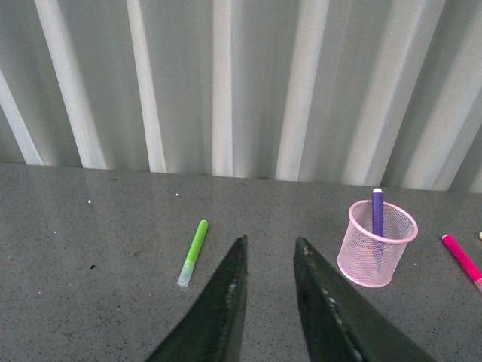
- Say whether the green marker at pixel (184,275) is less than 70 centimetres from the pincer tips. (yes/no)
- Yes.
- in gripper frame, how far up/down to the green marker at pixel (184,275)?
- 25.4 centimetres down.
